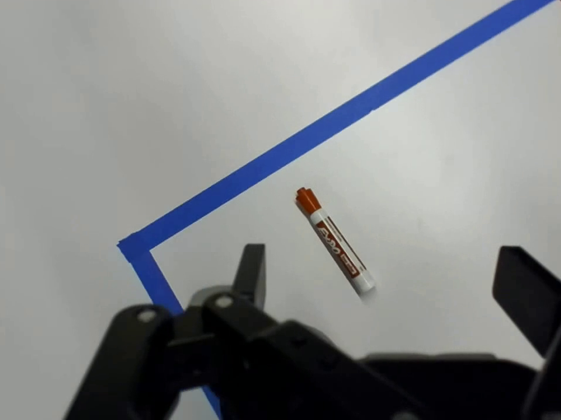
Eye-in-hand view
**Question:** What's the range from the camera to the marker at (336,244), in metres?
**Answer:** The marker at (336,244) sits about 0.426 meters away.

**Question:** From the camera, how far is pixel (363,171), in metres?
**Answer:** 0.438 meters, roughly.

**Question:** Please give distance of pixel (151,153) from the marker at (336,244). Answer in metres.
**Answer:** approx 0.222 meters

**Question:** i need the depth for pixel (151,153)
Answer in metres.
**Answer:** Looks like 0.470 meters.

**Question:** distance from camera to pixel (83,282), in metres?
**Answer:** It's roughly 0.466 meters from the lens.

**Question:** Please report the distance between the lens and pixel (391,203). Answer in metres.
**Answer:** Its depth is about 0.431 meters.

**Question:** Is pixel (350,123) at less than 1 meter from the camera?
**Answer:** yes

